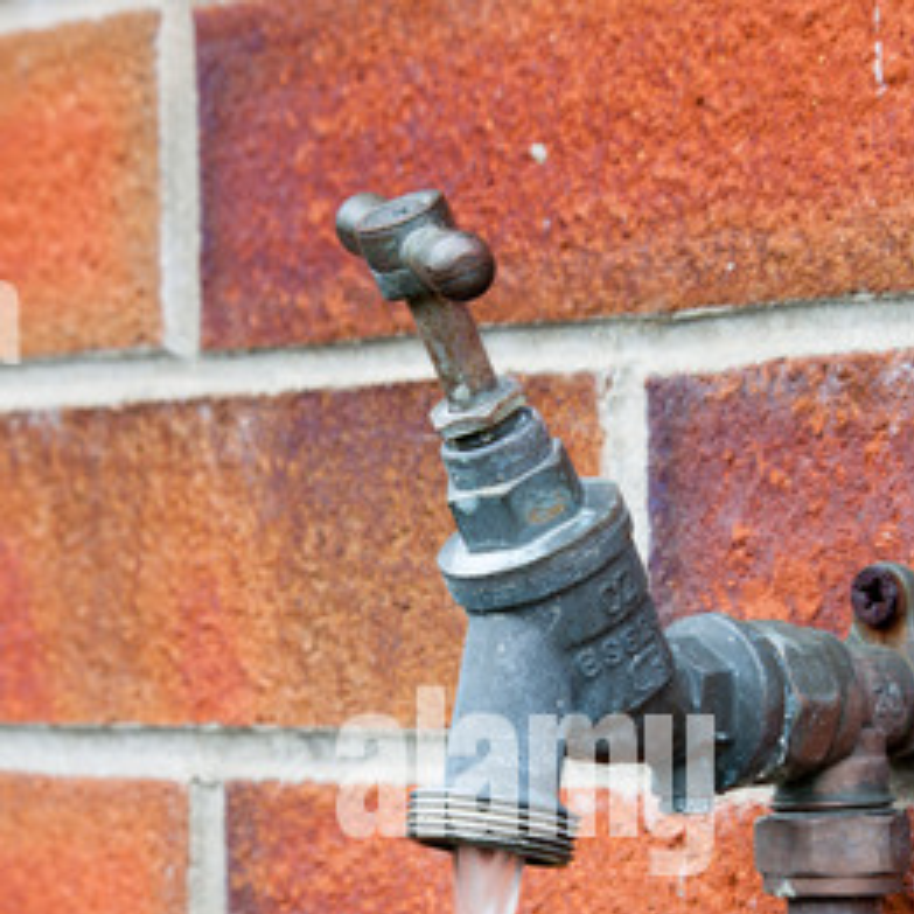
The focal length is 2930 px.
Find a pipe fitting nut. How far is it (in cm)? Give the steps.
Location: (835, 852)
Edge pixels: (758, 852), (908, 852)
Apparent size = 908 - 758 = 150 px
Real size: about 2.5 cm
Distance from the camera = focal length * real size / apparent size = 2930 * 2.5 / 150 = 48.8 cm
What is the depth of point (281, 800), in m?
0.585
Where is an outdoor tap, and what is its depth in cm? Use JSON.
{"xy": [747, 716], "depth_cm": 46.4}
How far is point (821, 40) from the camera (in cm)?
50.3
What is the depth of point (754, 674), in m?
0.464
